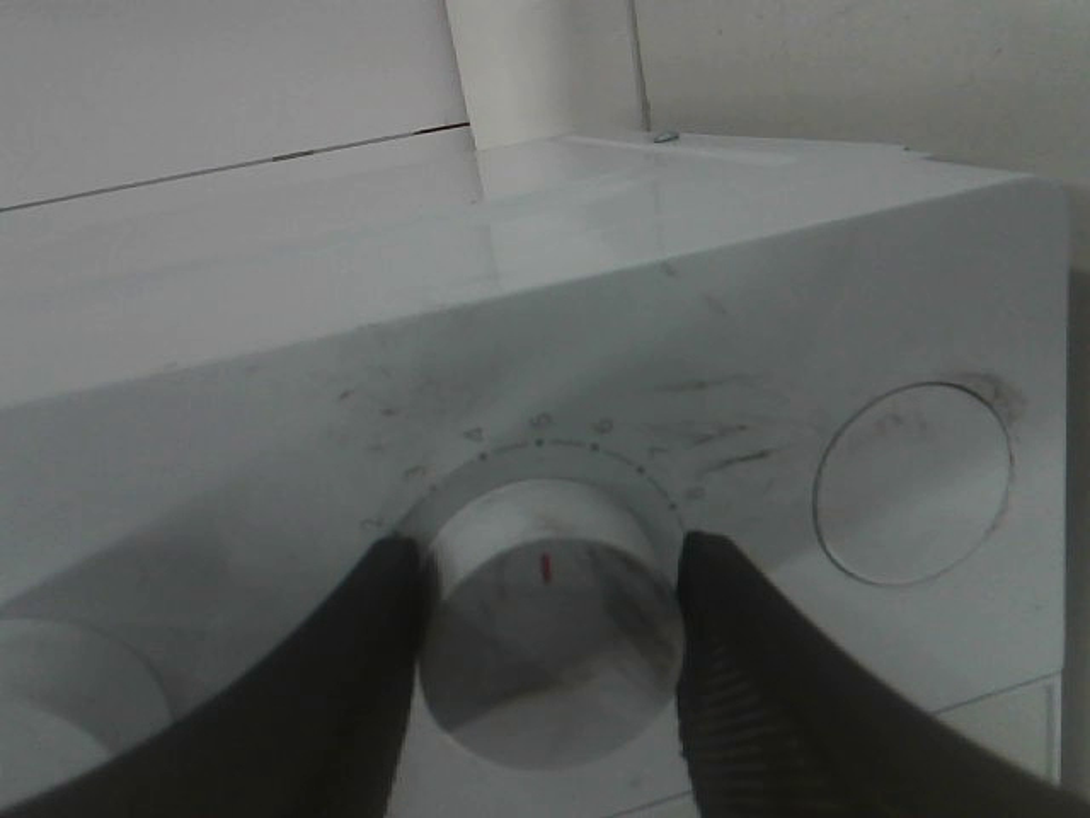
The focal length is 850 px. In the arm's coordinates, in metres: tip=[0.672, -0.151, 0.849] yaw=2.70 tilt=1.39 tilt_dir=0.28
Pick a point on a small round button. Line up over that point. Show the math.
Small round button: at (913, 478)
Where the gripper would land: (546, 597)
Gap right in the image ≈ -0.006 m (measured in the arm's xy plane; from this camera angle, the point appears right of the landing spot)
Gap up in the image ≈ -0.006 m (measured in the arm's xy plane; from this camera angle, the point appears above the landing spot)
Image right, in the arm's axes = (cos(yaw), sin(yaw)) = (cos(2.70), sin(2.70)) = (-0.904, 0.427)
Image up, in the arm's axes = (-sin(yaw), cos(yaw)) = (-0.427, -0.904)
Move = gap right × image right + gap up × image up = -0.006 × (-0.904, 0.427) + (-0.006) × (-0.427, -0.904) = (0.008, 0.003) m
Target = tip + move = (0.672, -0.151) + (0.008, 0.003) = (0.680, -0.148) m
Length of the move = √(0.008² + 0.003²) = 0.009 m
Lined up before the move (within 0.02 m)? 0.009 < 0.02, so yes
